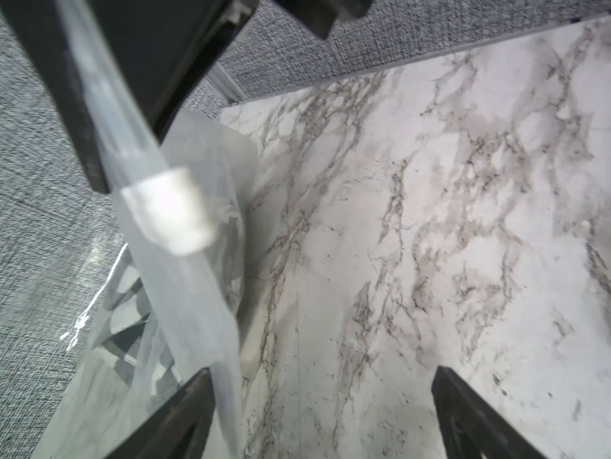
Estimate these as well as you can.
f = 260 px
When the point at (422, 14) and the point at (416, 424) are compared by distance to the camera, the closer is the point at (416, 424).
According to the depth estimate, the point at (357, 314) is 232 millimetres from the camera.
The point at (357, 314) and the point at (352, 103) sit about 264 millimetres from each other.
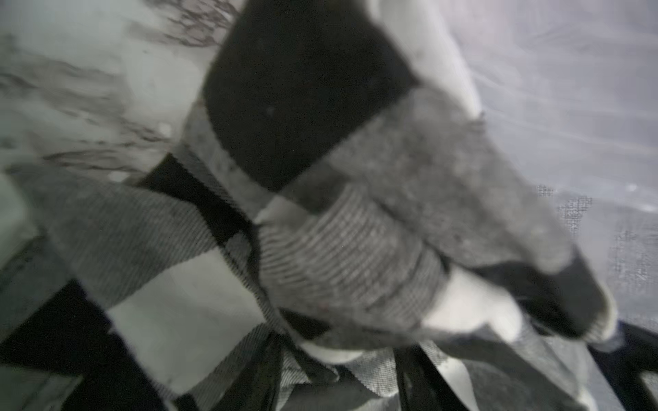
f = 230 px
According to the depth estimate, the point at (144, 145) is 87 millimetres from the camera.
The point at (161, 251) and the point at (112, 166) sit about 36 millimetres from each other.
